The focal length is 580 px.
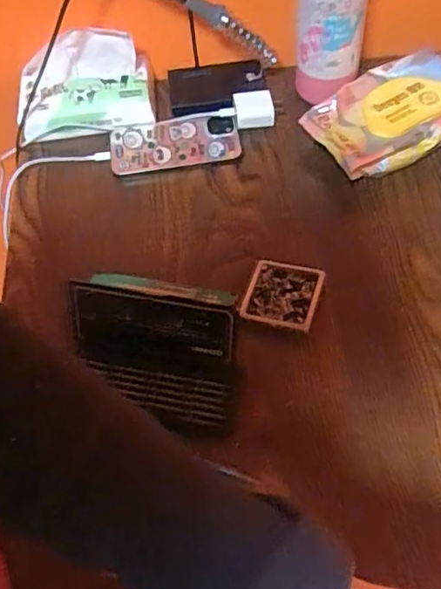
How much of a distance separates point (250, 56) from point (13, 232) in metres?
0.310

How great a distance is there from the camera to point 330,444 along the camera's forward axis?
1.526 ft

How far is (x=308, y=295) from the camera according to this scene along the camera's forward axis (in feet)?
1.716

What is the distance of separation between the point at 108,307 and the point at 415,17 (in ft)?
1.662

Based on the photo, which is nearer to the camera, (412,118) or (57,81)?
(412,118)

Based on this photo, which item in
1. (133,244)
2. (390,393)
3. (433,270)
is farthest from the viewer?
(133,244)

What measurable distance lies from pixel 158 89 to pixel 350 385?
40.6cm

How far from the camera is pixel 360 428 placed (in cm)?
46.9

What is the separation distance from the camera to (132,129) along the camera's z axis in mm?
627

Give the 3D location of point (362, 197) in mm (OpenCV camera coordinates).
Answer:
(140, -95, 565)

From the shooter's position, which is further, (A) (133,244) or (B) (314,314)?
(A) (133,244)

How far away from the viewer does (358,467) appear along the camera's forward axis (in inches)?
17.87

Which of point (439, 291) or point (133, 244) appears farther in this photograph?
point (133, 244)

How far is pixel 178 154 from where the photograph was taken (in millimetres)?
610

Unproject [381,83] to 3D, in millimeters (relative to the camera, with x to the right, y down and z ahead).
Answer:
(166, -217, 588)

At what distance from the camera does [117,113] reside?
24.49 inches

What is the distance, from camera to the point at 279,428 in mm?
476

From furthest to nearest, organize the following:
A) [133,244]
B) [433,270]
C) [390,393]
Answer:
[133,244], [433,270], [390,393]

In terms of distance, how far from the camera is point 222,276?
1.815 ft

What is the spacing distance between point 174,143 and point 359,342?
0.285m

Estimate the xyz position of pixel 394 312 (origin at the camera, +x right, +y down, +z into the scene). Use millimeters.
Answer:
(155, 16, 510)

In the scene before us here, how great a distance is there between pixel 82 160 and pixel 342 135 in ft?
0.911

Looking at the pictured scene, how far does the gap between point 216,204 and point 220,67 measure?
165 millimetres
